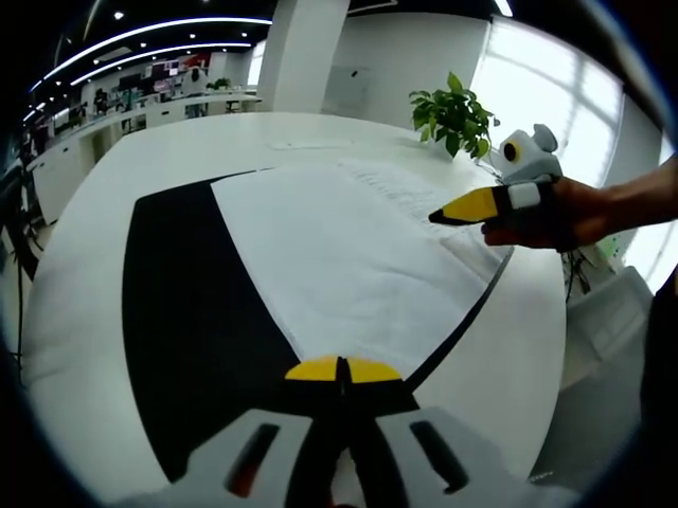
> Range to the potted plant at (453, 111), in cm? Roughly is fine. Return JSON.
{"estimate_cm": 67}
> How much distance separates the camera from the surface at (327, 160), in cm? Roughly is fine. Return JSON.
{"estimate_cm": 39}
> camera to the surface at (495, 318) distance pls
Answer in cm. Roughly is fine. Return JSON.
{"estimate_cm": 18}
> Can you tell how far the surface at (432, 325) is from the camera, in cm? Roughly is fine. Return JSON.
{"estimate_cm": 15}
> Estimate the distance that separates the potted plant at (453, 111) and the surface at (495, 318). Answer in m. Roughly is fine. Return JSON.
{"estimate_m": 0.85}
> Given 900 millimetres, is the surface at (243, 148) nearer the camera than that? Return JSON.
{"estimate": true}
